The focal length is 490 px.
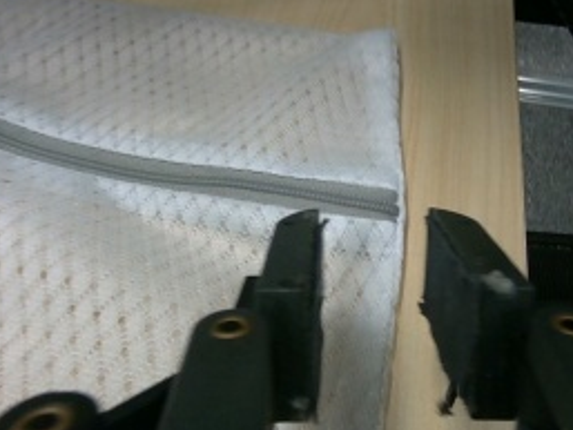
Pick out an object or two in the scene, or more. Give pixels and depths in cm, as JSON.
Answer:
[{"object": "smooth grey zipper", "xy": [143, 165], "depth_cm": 16.2}]

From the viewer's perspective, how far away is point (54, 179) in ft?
0.525

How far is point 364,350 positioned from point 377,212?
4.4 centimetres

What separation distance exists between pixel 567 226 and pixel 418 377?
1058 millimetres

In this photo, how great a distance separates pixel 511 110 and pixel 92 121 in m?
0.150

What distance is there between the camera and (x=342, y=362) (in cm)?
12.4

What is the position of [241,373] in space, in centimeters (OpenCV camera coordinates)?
(-0.5, 2.0, 6.1)

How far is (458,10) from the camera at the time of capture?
0.206m

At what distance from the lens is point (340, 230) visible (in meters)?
0.146

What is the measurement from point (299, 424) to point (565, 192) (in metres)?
1.137

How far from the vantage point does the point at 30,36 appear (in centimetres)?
20.1

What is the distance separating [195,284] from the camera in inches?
5.45

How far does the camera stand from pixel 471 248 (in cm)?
8.1

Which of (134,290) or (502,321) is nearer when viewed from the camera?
(502,321)

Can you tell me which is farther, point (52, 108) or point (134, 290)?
point (52, 108)

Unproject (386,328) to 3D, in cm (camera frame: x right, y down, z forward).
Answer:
(2.7, 3.1, 12.8)

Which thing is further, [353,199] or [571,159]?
[571,159]

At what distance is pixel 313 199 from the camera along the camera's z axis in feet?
0.500
